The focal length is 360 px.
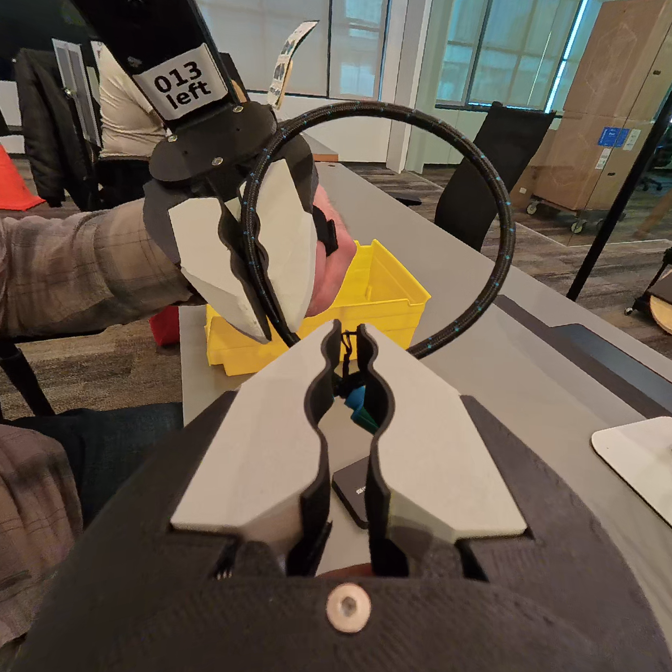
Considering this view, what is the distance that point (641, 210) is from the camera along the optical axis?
4.114m

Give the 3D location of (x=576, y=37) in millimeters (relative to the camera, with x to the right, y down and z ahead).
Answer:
(3112, -3809, 4841)

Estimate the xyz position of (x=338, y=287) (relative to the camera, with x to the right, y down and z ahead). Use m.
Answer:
(0.002, -0.028, 0.220)

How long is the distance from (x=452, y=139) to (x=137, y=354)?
1.685 m

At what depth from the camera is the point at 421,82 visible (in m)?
4.676

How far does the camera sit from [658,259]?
304.0cm

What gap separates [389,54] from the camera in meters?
4.630

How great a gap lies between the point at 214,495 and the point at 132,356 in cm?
171.8

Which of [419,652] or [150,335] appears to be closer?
[419,652]

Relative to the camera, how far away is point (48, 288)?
32.9cm

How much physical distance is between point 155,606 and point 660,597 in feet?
1.385

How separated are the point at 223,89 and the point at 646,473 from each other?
0.531 m

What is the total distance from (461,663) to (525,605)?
0.012 m

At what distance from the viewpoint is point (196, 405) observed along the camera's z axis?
43.4 cm

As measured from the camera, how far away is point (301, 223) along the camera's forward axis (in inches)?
6.47

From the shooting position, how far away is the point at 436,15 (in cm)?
433.0

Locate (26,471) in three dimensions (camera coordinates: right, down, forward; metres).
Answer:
(-0.280, 0.125, 0.330)

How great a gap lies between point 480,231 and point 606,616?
129.4cm

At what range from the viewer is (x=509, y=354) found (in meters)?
0.565
